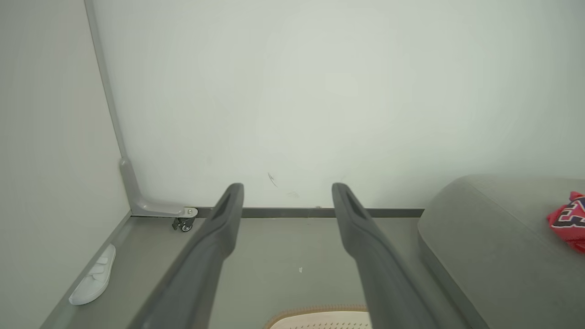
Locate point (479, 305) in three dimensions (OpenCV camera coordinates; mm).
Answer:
(432, 334, 488)

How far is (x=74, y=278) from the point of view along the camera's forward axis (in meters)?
0.479

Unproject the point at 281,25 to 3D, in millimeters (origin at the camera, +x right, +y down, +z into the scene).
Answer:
(-24, -342, 566)

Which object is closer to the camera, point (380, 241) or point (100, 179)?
point (380, 241)

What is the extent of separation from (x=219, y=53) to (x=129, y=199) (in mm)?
525

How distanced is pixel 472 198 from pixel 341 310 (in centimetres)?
42.8

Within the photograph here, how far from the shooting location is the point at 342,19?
57.1 cm

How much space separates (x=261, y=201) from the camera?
825mm

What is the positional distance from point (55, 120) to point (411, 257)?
3.366ft

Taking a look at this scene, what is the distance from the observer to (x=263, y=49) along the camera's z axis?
58.8 cm

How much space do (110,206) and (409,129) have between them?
0.934 metres

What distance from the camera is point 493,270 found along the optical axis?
0.466 meters

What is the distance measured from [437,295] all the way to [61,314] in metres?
0.970

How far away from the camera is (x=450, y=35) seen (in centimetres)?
60.8

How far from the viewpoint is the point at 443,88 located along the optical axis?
682mm

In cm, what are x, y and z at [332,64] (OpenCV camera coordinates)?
(11.4, -26.5, 62.3)

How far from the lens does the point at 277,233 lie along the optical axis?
2.613 feet

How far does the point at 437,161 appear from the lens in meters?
0.821

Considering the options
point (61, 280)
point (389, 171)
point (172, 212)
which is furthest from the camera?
point (389, 171)

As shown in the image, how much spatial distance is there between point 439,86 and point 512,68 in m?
0.245

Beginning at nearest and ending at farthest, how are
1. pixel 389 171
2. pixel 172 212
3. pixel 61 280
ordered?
pixel 61 280, pixel 172 212, pixel 389 171

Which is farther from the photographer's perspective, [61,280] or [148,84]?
[148,84]

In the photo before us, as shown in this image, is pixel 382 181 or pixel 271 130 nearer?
pixel 271 130
